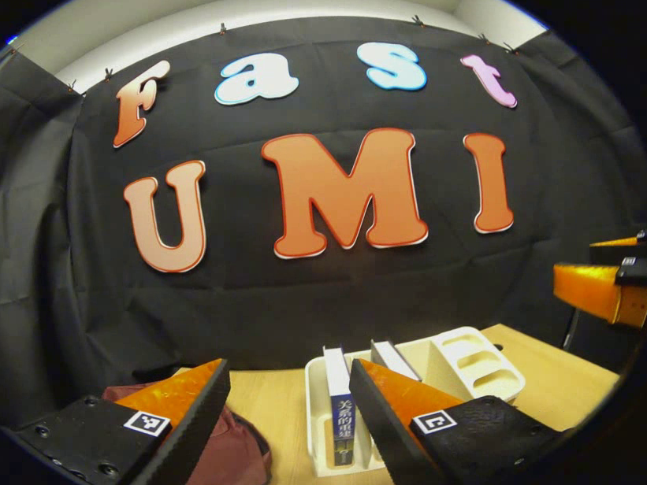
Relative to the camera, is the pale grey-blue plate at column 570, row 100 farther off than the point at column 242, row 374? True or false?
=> not in this picture
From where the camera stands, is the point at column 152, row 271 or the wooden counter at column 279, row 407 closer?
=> wooden counter at column 279, row 407
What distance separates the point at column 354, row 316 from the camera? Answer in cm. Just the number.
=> 65.8
